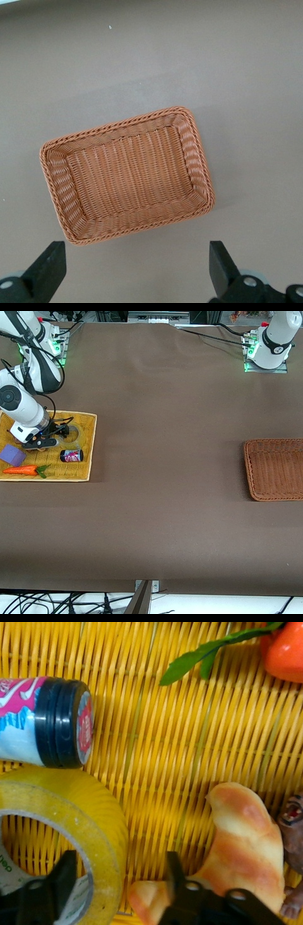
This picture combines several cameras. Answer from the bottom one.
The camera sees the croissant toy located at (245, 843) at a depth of one hundred forty-five millimetres.
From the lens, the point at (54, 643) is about one hundred forty-five millimetres away.
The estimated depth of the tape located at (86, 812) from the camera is one hundred twenty millimetres.
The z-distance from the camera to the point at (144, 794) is one hundred sixty-eight millimetres.
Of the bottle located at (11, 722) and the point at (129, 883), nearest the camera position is the bottle located at (11, 722).
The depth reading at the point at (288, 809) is one hundred forty-seven millimetres.
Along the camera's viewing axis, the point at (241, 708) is one hundred fifty-five millimetres out.
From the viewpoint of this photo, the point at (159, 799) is one hundred sixty-seven millimetres away.
